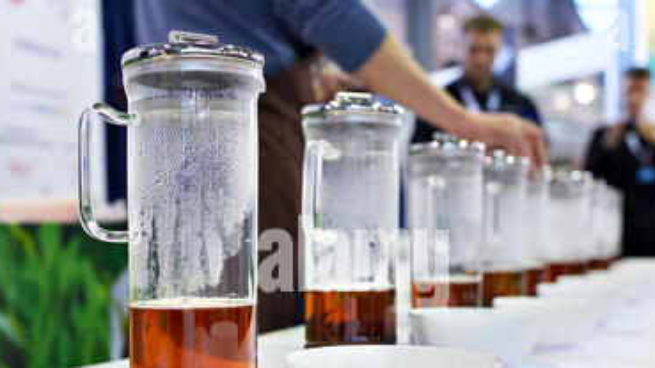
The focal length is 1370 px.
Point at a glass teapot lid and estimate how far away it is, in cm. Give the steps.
Location: (196, 66)
Opposite edges: (123, 61), (263, 70)
Size in the image = √((263 − 123)² + (70 − 61)²) = 140 px
Actual size ≈ 9.3 cm
Distance = focal length × actual size / size in the image = 1370 × 9.3 / 140 = 91.0 cm
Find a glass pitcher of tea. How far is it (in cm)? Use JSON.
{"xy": [189, 228], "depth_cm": 91.9}
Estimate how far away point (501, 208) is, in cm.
154.9
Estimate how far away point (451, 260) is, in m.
1.342
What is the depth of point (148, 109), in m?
0.925
